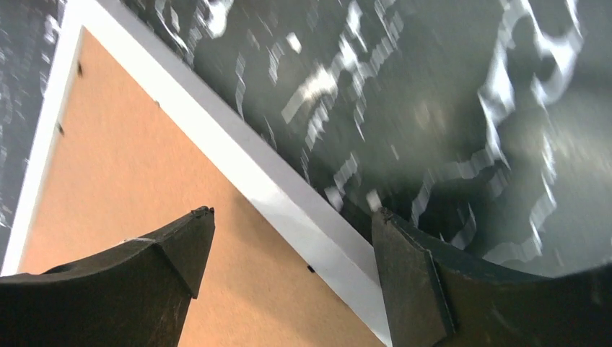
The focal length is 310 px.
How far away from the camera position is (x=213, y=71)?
0.189 metres

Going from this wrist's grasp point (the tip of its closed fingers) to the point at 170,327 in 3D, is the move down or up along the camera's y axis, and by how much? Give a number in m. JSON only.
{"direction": "down", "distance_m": 0.032}

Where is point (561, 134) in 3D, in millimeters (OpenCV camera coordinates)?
(95, -16, 115)

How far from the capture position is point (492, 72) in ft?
0.403

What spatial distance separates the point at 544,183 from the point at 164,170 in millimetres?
203

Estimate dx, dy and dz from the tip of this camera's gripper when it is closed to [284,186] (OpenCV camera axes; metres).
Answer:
(-0.003, -0.012, 0.013)

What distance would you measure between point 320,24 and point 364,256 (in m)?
0.115

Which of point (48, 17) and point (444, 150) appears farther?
point (48, 17)

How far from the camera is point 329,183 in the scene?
0.163 m

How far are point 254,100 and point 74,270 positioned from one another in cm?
12.7

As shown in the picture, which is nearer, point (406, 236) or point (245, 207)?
point (406, 236)

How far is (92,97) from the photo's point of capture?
0.225 m

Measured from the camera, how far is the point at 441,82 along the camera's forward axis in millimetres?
132

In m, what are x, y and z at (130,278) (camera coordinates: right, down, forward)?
(-0.044, 0.025, 0.078)

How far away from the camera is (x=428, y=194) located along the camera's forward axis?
5.53 inches

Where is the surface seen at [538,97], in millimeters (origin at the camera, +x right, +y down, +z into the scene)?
(88, -30, 117)

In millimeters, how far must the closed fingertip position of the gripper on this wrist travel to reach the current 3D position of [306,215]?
10

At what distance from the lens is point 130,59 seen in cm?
19.7

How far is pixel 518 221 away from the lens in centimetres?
12.6

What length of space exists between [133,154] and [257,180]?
10.6cm

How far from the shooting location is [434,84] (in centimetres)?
13.3

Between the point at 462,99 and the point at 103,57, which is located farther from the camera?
the point at 103,57

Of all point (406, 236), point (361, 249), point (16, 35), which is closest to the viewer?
point (406, 236)

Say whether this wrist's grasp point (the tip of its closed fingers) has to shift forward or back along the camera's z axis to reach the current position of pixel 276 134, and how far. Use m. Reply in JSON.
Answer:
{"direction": "forward", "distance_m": 0.024}

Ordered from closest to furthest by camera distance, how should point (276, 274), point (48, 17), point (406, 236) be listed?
point (406, 236), point (276, 274), point (48, 17)

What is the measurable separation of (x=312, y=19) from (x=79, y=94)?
19.0 cm

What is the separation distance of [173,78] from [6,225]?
1.164 feet
